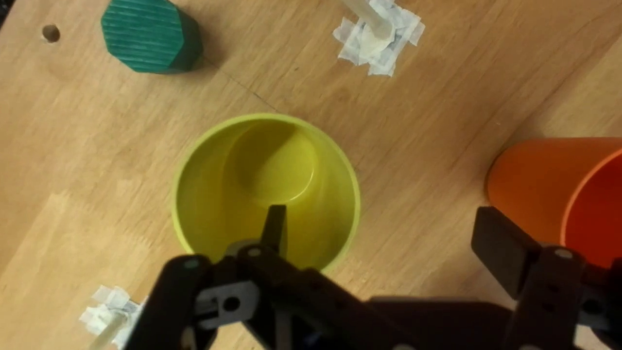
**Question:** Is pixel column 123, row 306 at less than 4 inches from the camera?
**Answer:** No.

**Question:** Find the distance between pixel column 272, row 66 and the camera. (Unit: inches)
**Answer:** 8.4 inches.

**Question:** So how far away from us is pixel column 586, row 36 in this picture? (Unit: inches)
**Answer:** 8.6 inches.

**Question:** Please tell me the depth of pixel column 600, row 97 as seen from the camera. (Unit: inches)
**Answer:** 9.0 inches.

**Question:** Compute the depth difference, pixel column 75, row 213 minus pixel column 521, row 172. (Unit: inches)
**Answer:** 1.2 inches.

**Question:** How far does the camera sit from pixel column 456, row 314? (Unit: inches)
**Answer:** 3.6 inches.

